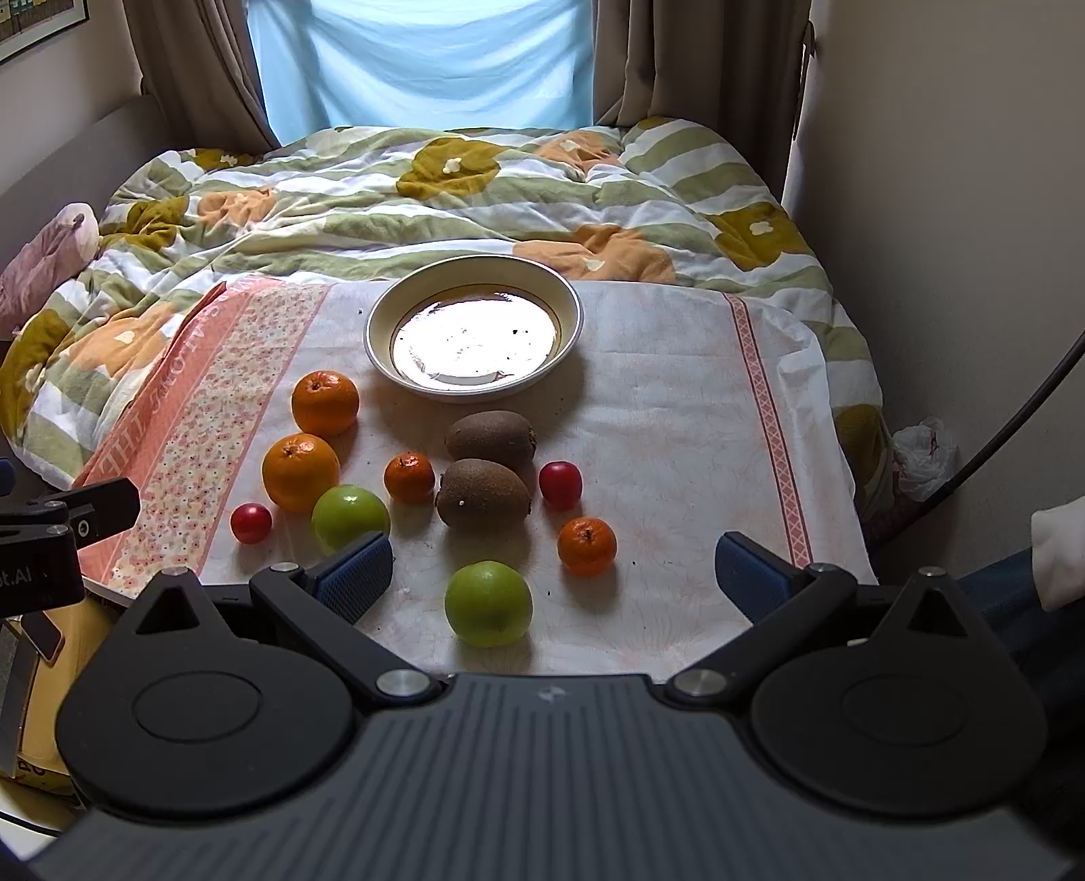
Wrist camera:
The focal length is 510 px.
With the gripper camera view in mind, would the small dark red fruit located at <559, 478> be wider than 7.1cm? No.
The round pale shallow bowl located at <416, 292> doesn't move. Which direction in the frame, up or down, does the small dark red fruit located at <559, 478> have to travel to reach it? up
